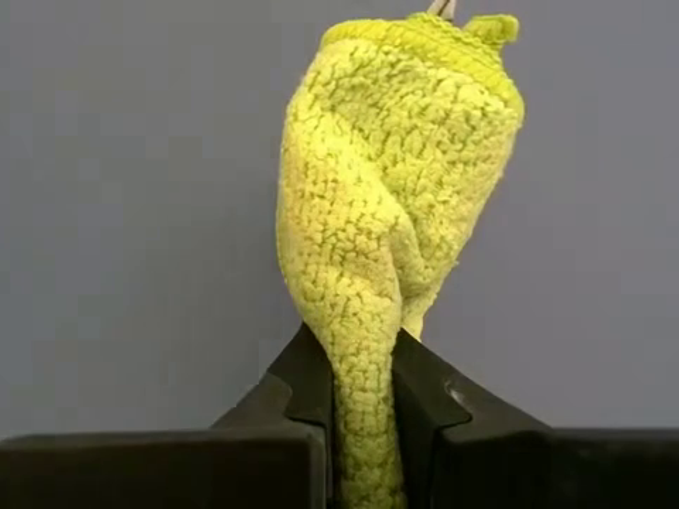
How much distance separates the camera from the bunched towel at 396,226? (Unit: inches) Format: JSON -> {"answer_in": 3.2}
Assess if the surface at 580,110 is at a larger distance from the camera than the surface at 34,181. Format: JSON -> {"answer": true}
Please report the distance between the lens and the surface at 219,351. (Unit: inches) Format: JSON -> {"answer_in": 6.9}
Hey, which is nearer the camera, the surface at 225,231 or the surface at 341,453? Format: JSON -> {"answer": "surface at 341,453"}
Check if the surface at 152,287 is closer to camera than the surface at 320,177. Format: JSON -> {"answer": false}
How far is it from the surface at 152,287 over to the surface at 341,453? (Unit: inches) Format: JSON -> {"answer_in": 4.7}
